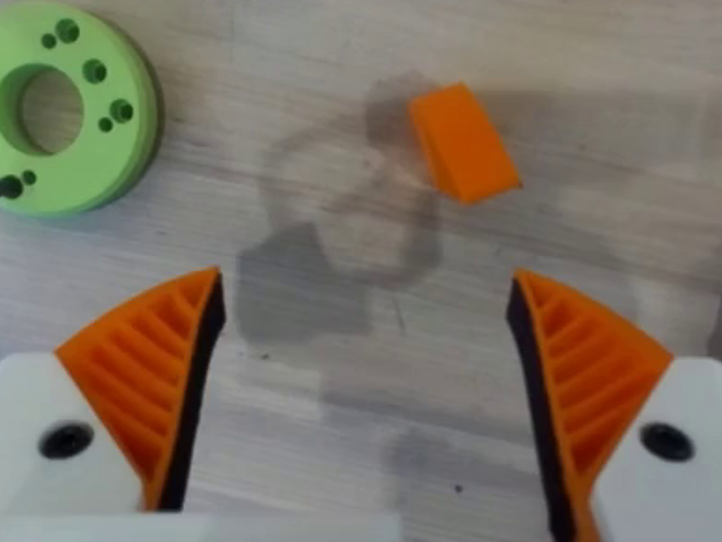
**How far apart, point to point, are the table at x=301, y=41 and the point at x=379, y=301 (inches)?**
~4.7 in

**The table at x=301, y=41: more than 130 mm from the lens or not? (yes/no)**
Yes.

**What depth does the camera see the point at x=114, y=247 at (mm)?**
It's 307 mm away.

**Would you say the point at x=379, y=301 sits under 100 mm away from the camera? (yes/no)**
No.

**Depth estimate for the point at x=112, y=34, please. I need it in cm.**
It's about 27.3 cm away.

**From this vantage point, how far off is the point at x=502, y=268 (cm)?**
The depth is 31.1 cm.

